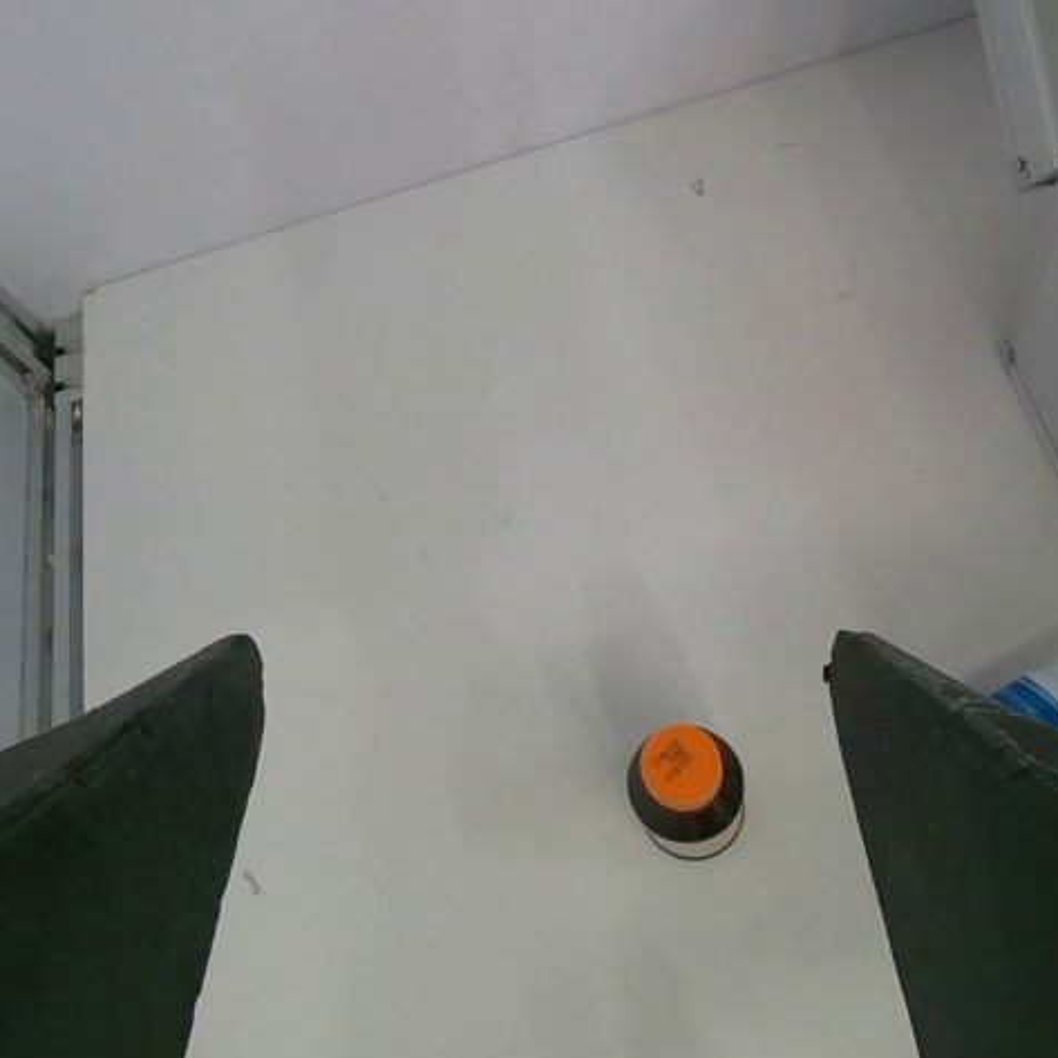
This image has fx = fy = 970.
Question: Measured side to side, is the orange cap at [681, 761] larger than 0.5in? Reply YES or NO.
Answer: YES

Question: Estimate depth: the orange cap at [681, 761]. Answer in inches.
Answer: The range from the camera to the orange cap at [681, 761] is 13.3in.

